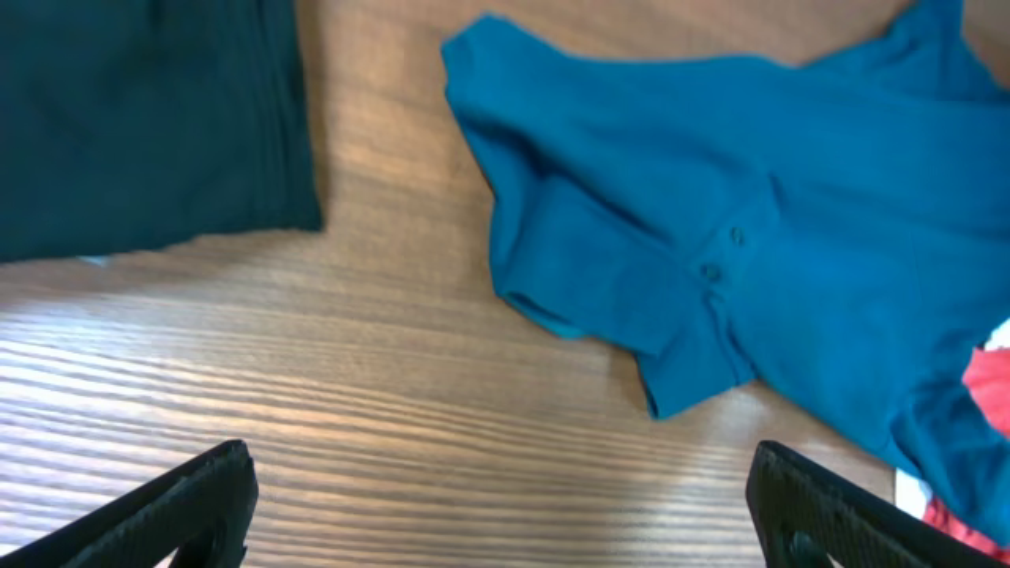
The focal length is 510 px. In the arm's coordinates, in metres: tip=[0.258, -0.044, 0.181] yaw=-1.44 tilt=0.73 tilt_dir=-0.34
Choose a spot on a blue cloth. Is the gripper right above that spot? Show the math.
Blue cloth: pixel (751, 218)
Spot straight below the gripper: (366, 409)
Gap right in the picture ≈ 0.281 m
Gap up in the picture ≈ 0.141 m
Picture right, in the arm's axes = (cos(yaw), sin(yaw)) = (cos(-1.44), sin(-1.44)) = (0.130, -0.991)
Picture up, in the arm's axes = (-sin(yaw), cos(yaw)) = (0.991, 0.130)
Move = gap right × picture right + gap up × picture up = 0.281 × (0.130, -0.991) + 0.141 × (0.991, 0.130) = (0.176, -0.260) m
Target = tip + move = (0.258, -0.044) + (0.176, -0.260) = (0.434, -0.304) m
Length of the move = √(0.176² + (-0.260)²) = 0.314 m
Lined up (within 0.02 m)? 0.314 ≥ 0.02, so no
